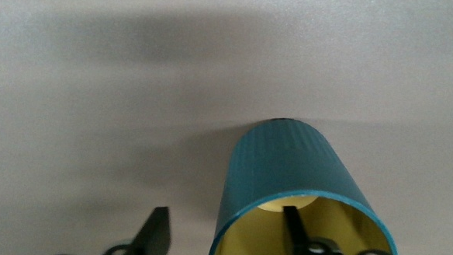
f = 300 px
How much should the hand move up or down, in its own frame, to line up with the cup at (278,162) (mm)?
=> up: 36
How far should you strafe to line up with the cup at (278,162) (mm)?
=> right: 26
